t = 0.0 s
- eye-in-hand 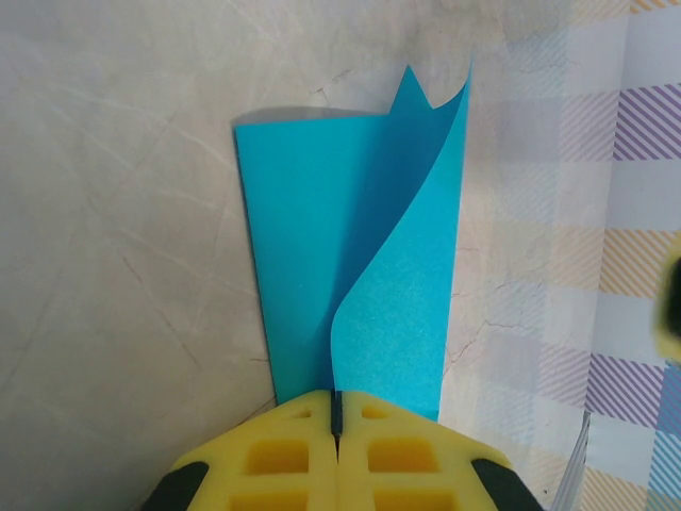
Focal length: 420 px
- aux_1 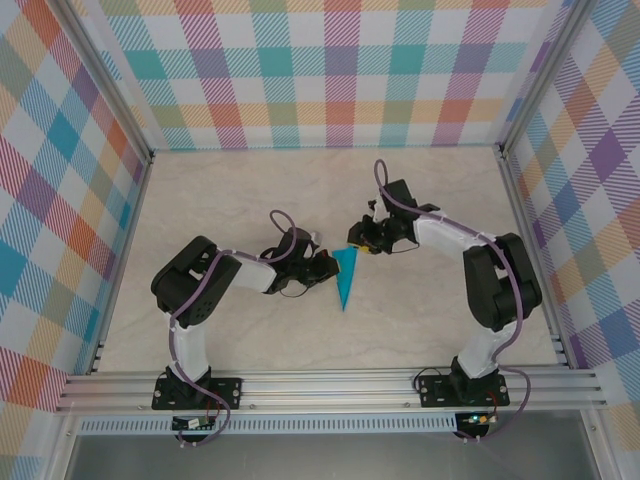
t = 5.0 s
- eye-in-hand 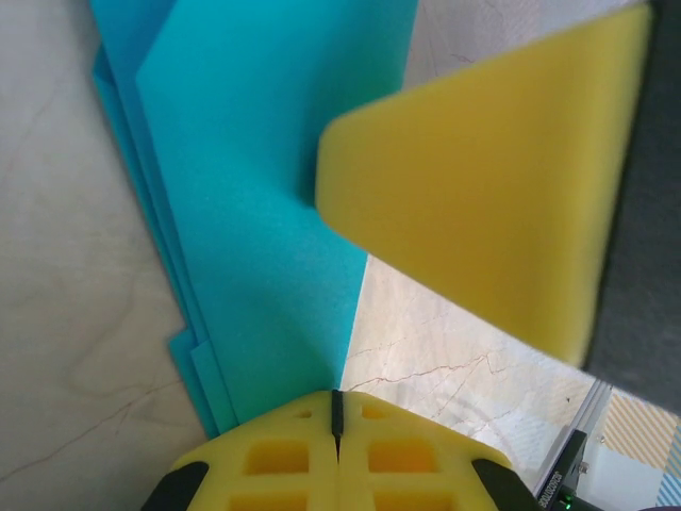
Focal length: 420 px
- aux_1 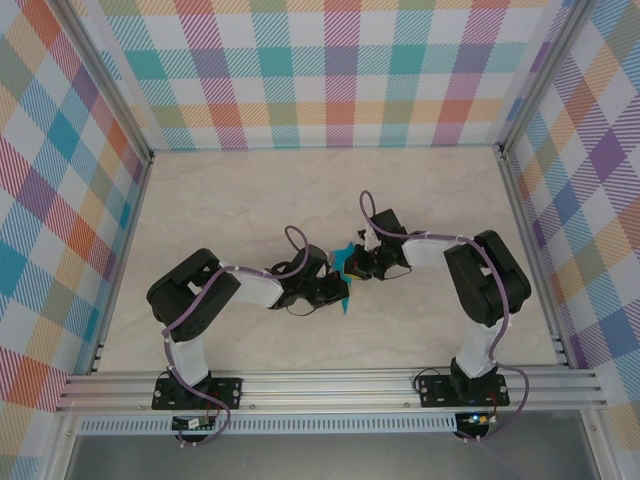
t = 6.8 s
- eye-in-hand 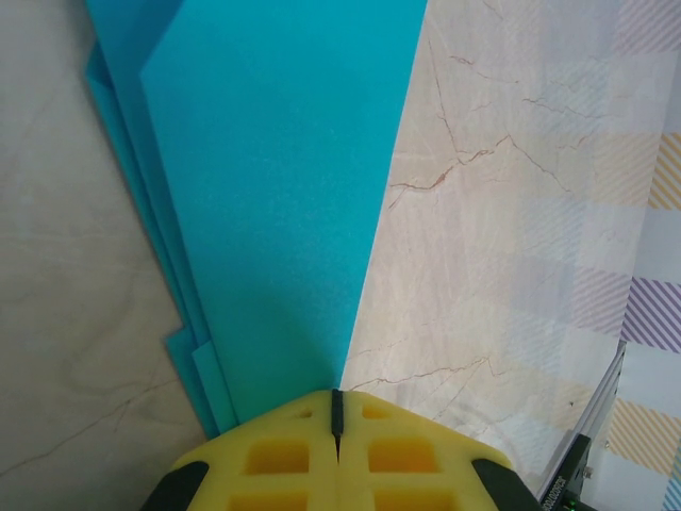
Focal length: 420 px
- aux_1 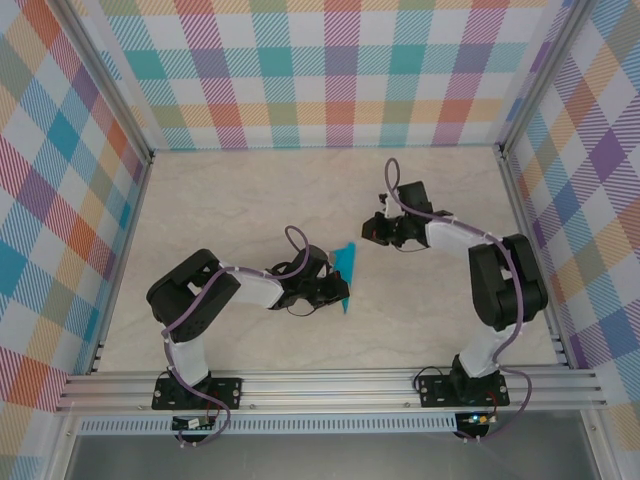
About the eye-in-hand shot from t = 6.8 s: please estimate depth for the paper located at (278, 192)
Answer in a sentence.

The camera depth at the paper located at (278, 192) is 7.1 cm.

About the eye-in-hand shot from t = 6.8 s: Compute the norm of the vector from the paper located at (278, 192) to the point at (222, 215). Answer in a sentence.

The distance separating the paper located at (278, 192) and the point at (222, 215) is roughly 1.1 cm.

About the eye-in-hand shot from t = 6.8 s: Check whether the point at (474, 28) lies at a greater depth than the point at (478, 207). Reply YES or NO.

NO

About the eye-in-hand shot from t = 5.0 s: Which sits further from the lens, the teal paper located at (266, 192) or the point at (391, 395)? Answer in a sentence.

Ranking the point at (391, 395) and the teal paper located at (266, 192) by depth, the farther comes out as the point at (391, 395).

